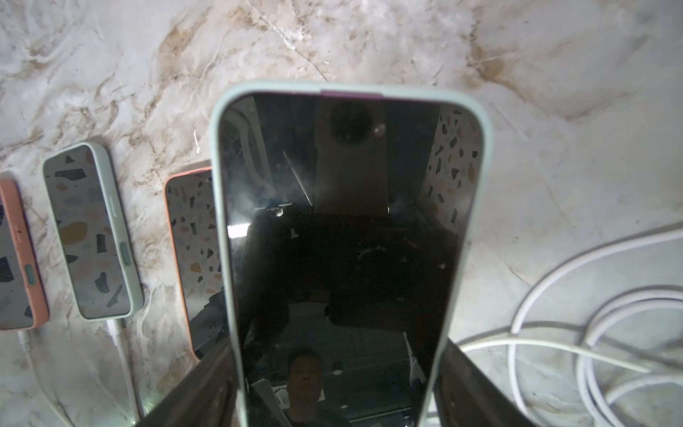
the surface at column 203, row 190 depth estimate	7.3 in
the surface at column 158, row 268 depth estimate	8.5 in
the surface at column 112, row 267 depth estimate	8.5 in
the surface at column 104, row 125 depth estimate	8.5 in
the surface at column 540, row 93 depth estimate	5.5 in
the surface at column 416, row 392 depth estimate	3.7 in
